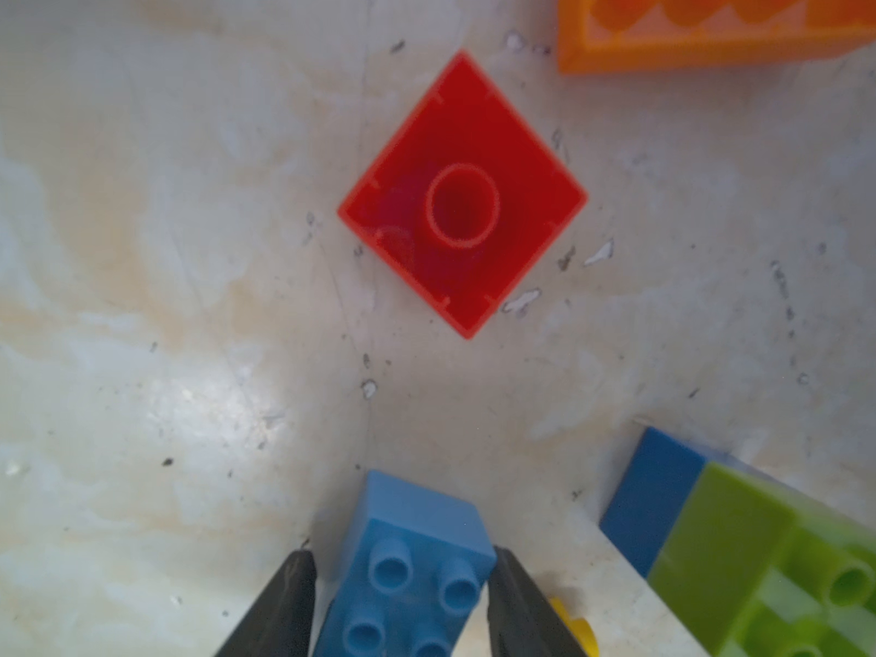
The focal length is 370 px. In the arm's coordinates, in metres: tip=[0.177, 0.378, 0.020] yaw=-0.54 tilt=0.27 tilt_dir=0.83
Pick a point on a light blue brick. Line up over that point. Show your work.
Light blue brick: at (414, 570)
Spot straight below the gripper: (405, 558)
Gap right in the image ≈ 0.001 m
Gap up in the image ≈ 0.008 m, after correcting for the viewing angle (in raw pixels, the point is below the landing spot)
Image right, in the arm's axes = (cos(yaw), sin(yaw)) = (cos(-0.54), sin(-0.54)) = (0.858, -0.514)
Image up, in the arm's axes = (-sin(yaw), cos(yaw)) = (0.514, 0.858)
Move = gap right × image right + gap up × image up = 0.001 × (0.858, -0.514) + 0.008 × (0.514, 0.858) = (0.005, 0.006) m
New position = tip + move = (0.177, 0.378) + (0.005, 0.006) = (0.182, 0.384) m
Length of the move = √(0.005² + 0.006²) = 0.008 m
Lined up to begin with (within 0.02 m)? 0.008 < 0.02, so yes
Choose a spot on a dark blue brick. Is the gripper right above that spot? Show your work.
Dark blue brick: at (647, 496)
Spot straight below the gripper: (405, 558)
Gap right in the image ≈ 0.063 m
Gap up in the image ≈ 0.016 m
Image right, in the arm's axes = (cos(yaw), sin(yaw)) = (cos(-0.54), sin(-0.54)) = (0.858, -0.514)
Image up, in the arm's axes = (-sin(yaw), cos(yaw)) = (0.514, 0.858)
Move = gap right × image right + gap up × image up = 0.063 × (0.858, -0.514) + 0.016 × (0.514, 0.858) = (0.062, -0.019) m
New position = tip + move = (0.177, 0.378) + (0.062, -0.019) = (0.239, 0.359) m
Length of the move = √(0.062² + (-0.019)²) = 0.065 m
Lined up (within 0.02 m)? 0.065 ≥ 0.02, so no
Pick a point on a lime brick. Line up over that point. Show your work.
Lime brick: at (727, 541)
Spot straight below the gripper: (405, 558)
Gap right in the image ≈ 0.067 m
Gap up in the image ≈ 0.016 m
Image right, in the arm's axes = (cos(yaw), sin(yaw)) = (cos(-0.54), sin(-0.54)) = (0.858, -0.514)
Image up, in the arm's axes = (-sin(yaw), cos(yaw)) = (0.514, 0.858)
Move = gap right × image right + gap up × image up = 0.067 × (0.858, -0.514) + 0.016 × (0.514, 0.858) = (0.066, -0.021) m
New position = tip + move = (0.177, 0.378) + (0.066, -0.021) = (0.243, 0.357) m
Length of the move = √(0.066² + (-0.021)²) = 0.069 m
Lined up to begin with (within 0.02 m)? 0.069 ≥ 0.02, so no
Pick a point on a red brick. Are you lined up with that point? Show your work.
Red brick: at (463, 200)
Spot straight below the gripper: (405, 558)
Gap right in the image ≈ 0.011 m
Gap up in the image ≈ 0.081 m
Image right, in the arm's axes = (cos(yaw), sin(yaw)) = (cos(-0.54), sin(-0.54)) = (0.858, -0.514)
Image up, in the arm's axes = (-sin(yaw), cos(yaw)) = (0.514, 0.858)
Move = gap right × image right + gap up × image up = 0.011 × (0.858, -0.514) + 0.081 × (0.514, 0.858) = (0.051, 0.064) m
New position = tip + move = (0.177, 0.378) + (0.051, 0.064) = (0.228, 0.442) m
Length of the move = √(0.051² + 0.064²) = 0.082 m
Lined up (within 0.02 m)? 0.082 ≥ 0.02, so no
